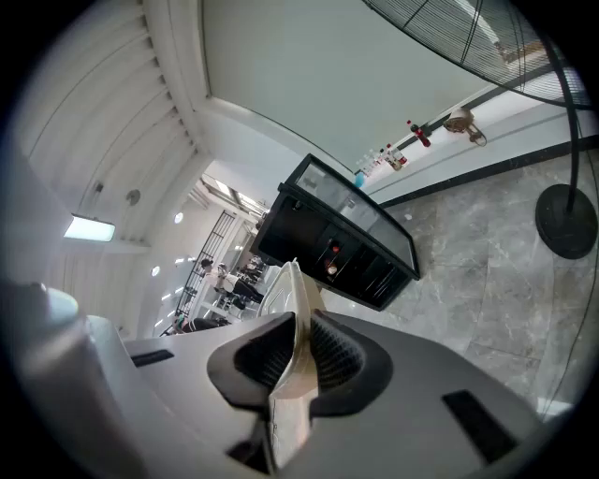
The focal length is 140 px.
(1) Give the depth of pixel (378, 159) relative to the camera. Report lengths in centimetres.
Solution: 131.7 centimeters
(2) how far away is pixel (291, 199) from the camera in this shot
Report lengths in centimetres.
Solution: 73.1 centimeters
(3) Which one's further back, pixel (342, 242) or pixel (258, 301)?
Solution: pixel (258, 301)
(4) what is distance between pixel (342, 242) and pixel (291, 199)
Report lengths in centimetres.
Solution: 45.4 centimeters
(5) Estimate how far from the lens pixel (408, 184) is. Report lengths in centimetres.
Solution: 118.4 centimeters
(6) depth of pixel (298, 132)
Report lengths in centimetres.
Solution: 150.6 centimeters
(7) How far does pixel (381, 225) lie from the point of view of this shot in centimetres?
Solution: 96.0 centimeters
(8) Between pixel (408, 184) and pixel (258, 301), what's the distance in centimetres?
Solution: 338.1 centimeters
